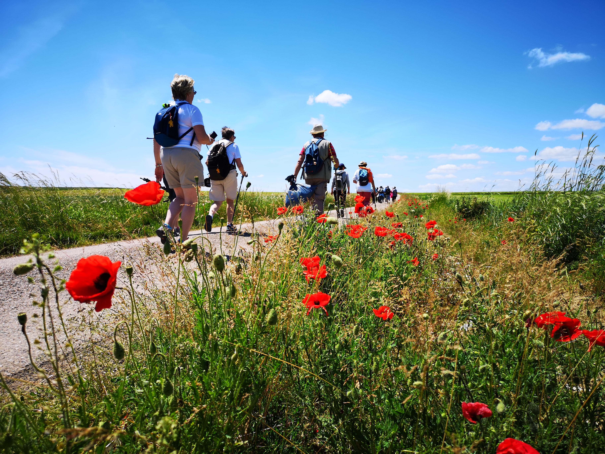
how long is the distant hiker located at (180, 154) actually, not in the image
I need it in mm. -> 1755 mm or so.
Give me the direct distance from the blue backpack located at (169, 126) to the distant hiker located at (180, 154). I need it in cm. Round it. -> Roughly 30 cm.
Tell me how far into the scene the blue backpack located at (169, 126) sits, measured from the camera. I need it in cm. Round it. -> It's 392 cm away.
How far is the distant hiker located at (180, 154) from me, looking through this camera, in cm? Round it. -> Approximately 396 cm.
